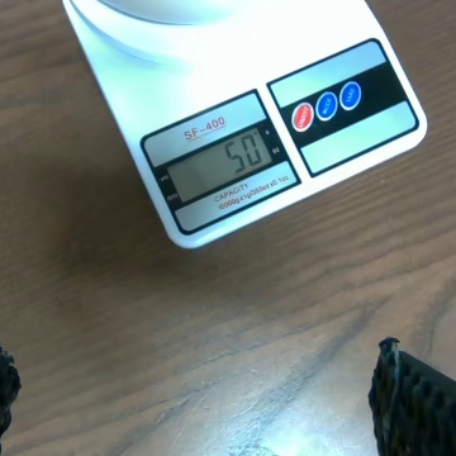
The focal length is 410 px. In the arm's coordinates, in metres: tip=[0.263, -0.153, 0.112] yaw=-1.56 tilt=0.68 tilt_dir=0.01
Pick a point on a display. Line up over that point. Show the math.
Display: pixel (232, 158)
Spot straight below the gripper: (194, 345)
Offset right in the image ≈ 0.018 m
Offset up in the image ≈ 0.094 m
Image right, in the arm's axes = (cos(yaw), sin(yaw)) = (cos(-1.56), sin(-1.56)) = (0.011, -1.000)
Image up, in the arm's axes = (-sin(yaw), cos(yaw)) = (1.000, 0.011)
Move = offset right * image right + offset up * image up = 0.018 * (0.011, -1.000) + 0.094 * (1.000, 0.011) = (0.094, -0.017) m
New position = tip + move = (0.263, -0.153) + (0.094, -0.017) = (0.357, -0.170) m
Distance to move = sqrt(0.094^2 + (-0.017)^2) = 0.096 m
Already lined up (within 0.02 m)? 0.096 >= 0.02, so no
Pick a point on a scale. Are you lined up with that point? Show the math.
Scale: pixel (260, 95)
Spot straight below the gripper: (194, 345)
Offset right in the image ≈ 0.032 m
Offset up in the image ≈ 0.128 m
Image right, in the arm's axes = (cos(yaw), sin(yaw)) = (cos(-1.56), sin(-1.56)) = (0.011, -1.000)
Image up, in the arm's axes = (-sin(yaw), cos(yaw)) = (1.000, 0.011)
Move = offset right * image right + offset up * image up = 0.032 * (0.011, -1.000) + 0.128 * (1.000, 0.011) = (0.128, -0.031) m
New position = tip + move = (0.263, -0.153) + (0.128, -0.031) = (0.391, -0.184) m
Distance to move = sqrt(0.128^2 + (-0.031)^2) = 0.132 m
Lined up (within 0.02 m)? 0.132 >= 0.02, so no
